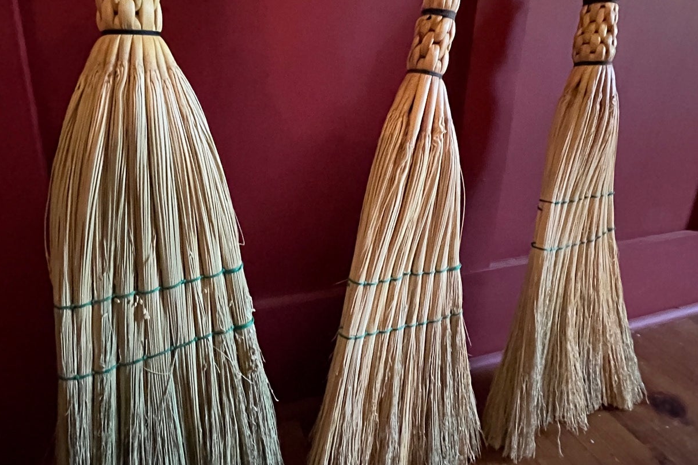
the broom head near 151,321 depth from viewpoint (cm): 58
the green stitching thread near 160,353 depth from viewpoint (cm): 59
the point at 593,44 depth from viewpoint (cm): 77
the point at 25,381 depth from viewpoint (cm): 73
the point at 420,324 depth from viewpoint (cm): 72
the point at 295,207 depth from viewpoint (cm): 82
